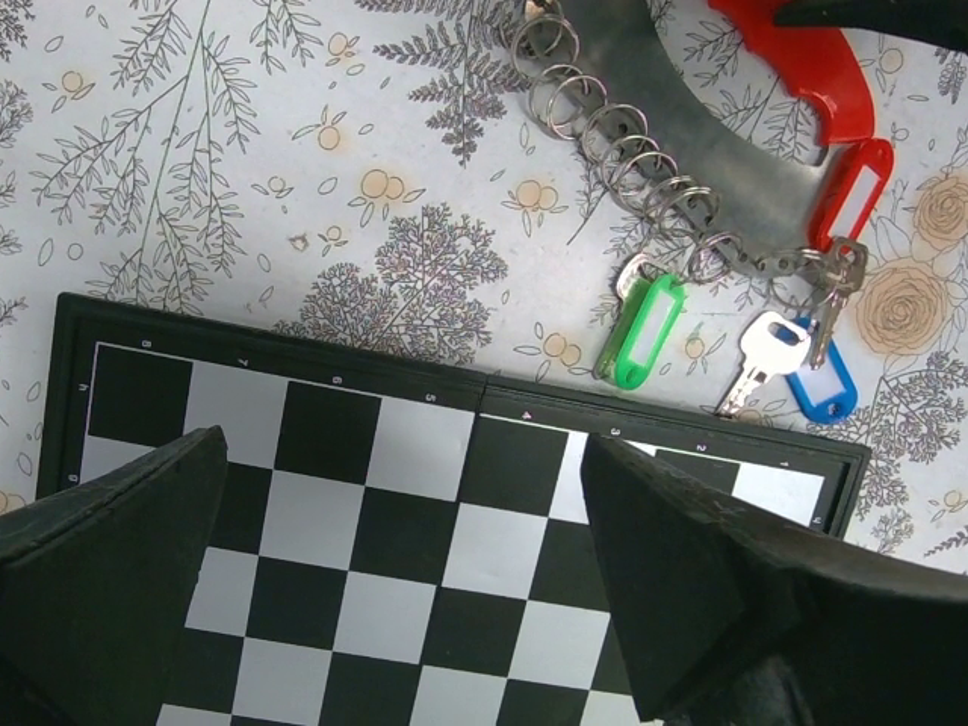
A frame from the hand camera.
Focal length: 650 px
If you numbered the blue-tagged key near (826, 394) and the green key tag near (648, 318) from right to left, which would get number 1: the green key tag near (648, 318) or the blue-tagged key near (826, 394)?
=> the blue-tagged key
If the image were mistakenly rotated a full 360 degrees, which side of centre would the green key tag near (648, 318) land on, left or right?
=> right
